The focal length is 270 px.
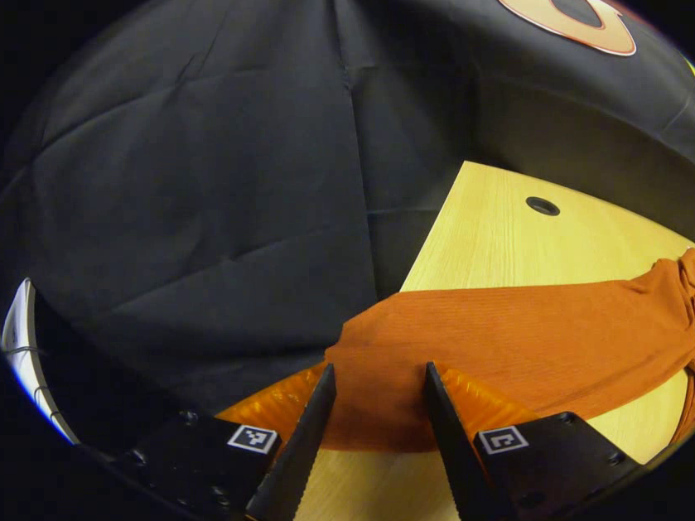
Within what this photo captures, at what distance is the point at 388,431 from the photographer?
0.371 ft

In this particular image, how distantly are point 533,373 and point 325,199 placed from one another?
0.435m

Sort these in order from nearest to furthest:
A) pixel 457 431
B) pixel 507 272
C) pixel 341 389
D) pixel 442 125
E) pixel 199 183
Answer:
pixel 457 431, pixel 341 389, pixel 507 272, pixel 199 183, pixel 442 125

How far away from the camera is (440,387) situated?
4.21 inches

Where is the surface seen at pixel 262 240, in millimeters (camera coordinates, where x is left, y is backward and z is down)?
(153, -454, -40)

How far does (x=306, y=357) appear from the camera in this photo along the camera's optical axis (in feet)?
1.829

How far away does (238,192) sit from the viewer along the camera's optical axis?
1.278ft

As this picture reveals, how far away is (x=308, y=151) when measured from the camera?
407 mm

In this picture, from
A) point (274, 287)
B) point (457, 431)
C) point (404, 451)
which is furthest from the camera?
point (274, 287)

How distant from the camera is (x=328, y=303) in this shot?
59.8cm

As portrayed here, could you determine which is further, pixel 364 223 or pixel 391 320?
pixel 364 223

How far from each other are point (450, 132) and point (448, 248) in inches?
12.55

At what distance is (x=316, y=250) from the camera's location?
1.698 ft

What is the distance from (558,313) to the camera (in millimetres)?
155

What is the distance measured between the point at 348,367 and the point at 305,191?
1.216ft

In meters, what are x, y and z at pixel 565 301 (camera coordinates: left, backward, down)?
(-0.178, -0.162, 0.040)

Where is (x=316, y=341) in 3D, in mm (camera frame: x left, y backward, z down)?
(77, -587, 212)

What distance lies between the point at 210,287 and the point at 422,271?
1.294ft

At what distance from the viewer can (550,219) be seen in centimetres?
26.1

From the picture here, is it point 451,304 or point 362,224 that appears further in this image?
point 362,224

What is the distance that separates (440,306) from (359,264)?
410 mm

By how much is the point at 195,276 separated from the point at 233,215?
14.0 cm

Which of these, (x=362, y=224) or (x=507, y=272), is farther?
(x=362, y=224)
